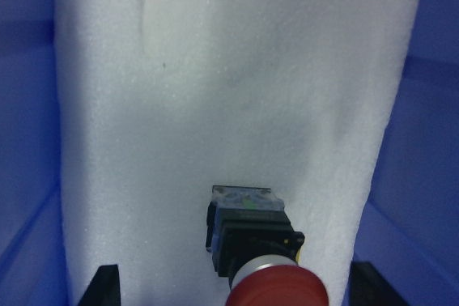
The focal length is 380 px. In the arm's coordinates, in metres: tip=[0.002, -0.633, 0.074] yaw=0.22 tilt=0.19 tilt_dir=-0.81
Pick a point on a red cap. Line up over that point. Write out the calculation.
Red cap: pixel (274, 301)
Where the gripper would land: (231, 272)
Error right in the image ≈ 0.010 m
Error up in the image ≈ 0.008 m, ignoring height (the point only appears below the landing spot because of the viewpoint)
Image right, in the arm's axes = (cos(yaw), sin(yaw)) = (cos(0.22), sin(0.22)) = (0.976, 0.218)
Image up, in the arm's axes = (-sin(yaw), cos(yaw)) = (-0.218, 0.976)
Move = error right × image right + error up × image up = 0.010 × (0.976, 0.218) + 0.008 × (-0.218, 0.976) = (0.008, 0.010) m
Goal = tip + move = (0.002, -0.633) + (0.008, 0.010) = (0.010, -0.623) m
Distance to move = √(0.008² + 0.010²) = 0.013 m
Lined up before the move (within 0.02 m)? 0.013 < 0.02, so yes
